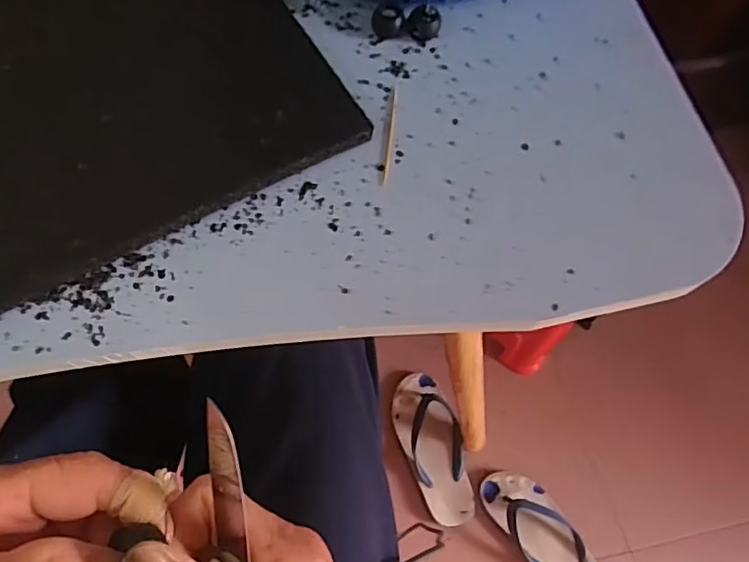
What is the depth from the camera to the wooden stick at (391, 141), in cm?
30.5
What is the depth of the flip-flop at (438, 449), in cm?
92.3
